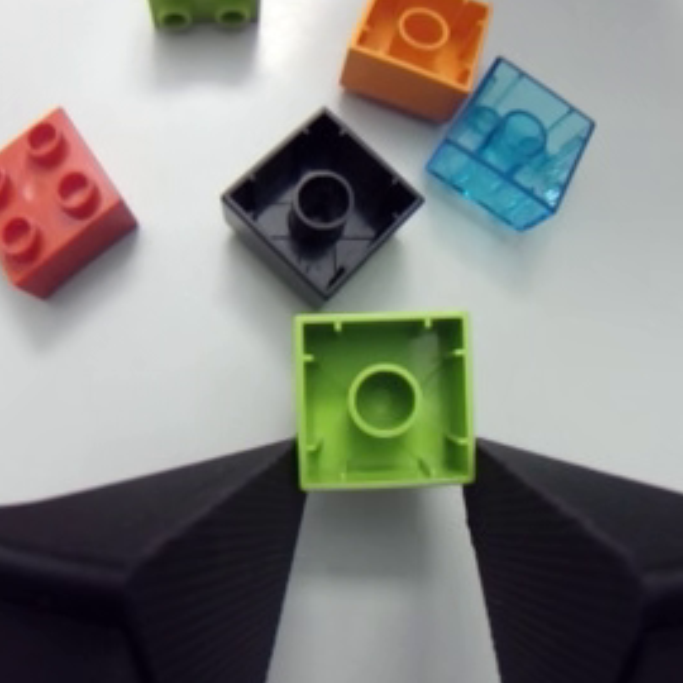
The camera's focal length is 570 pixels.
Q: Not the length, the width: how wide is the blue brick at (512,150)?
A: 3 centimeters
Q: Tell me how far it is between the orange brick at (421,29) and the blue brick at (512,150).
[A] 4 centimeters [B] 1 centimeter [C] 2 centimeters
A: [A] 4 centimeters
Q: Depth to the orange brick at (421,29), please.
[A] 2 centimeters [B] 7 centimeters [C] 14 centimeters [D] 4 centimeters
A: [C] 14 centimeters
Q: What's the distance from my viewpoint to the blue brick at (512,150)?
[A] 3 centimeters [B] 27 centimeters [C] 14 centimeters [D] 7 centimeters
A: [C] 14 centimeters
